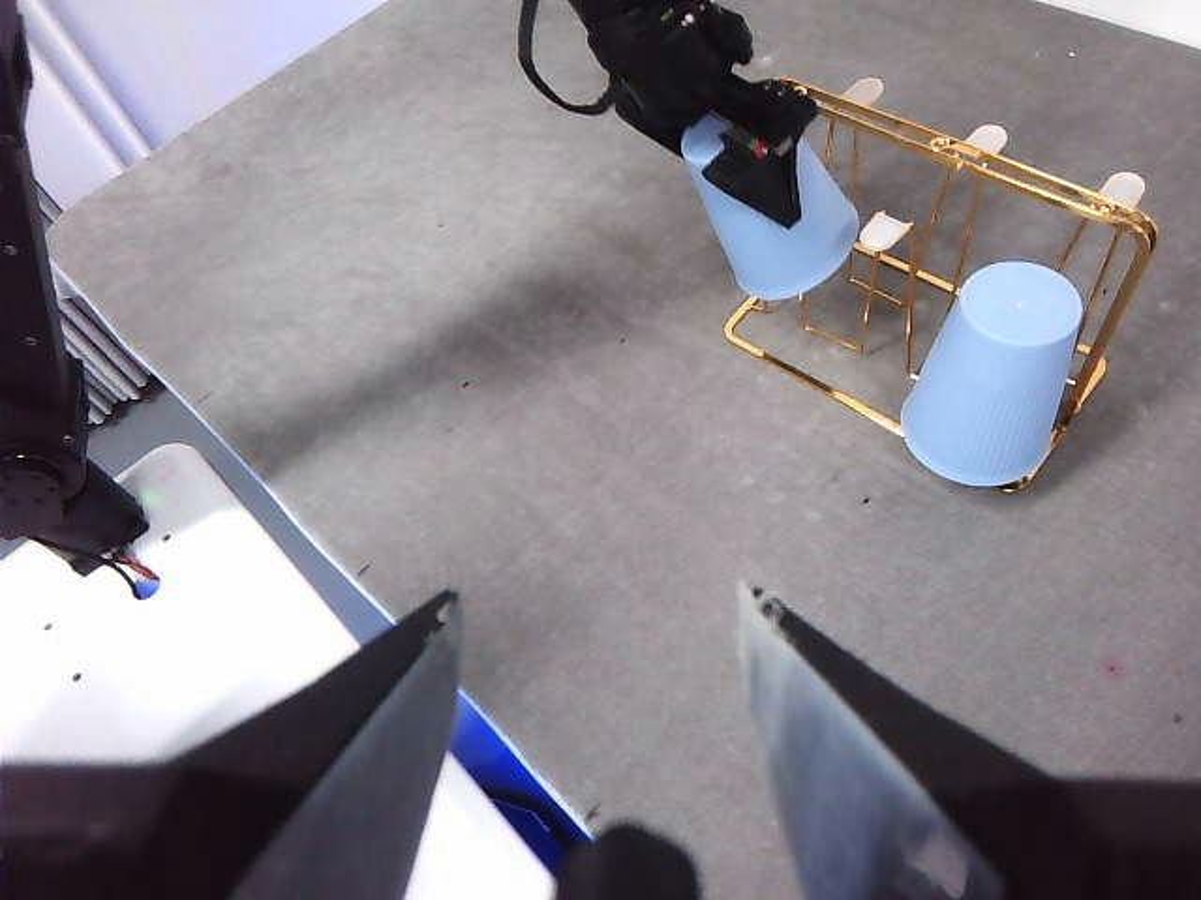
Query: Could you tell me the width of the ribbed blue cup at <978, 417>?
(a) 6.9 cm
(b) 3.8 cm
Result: a
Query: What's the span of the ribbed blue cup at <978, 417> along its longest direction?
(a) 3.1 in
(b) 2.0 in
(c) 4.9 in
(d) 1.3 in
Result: c
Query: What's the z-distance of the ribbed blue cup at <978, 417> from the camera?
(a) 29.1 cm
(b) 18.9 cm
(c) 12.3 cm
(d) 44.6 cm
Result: d
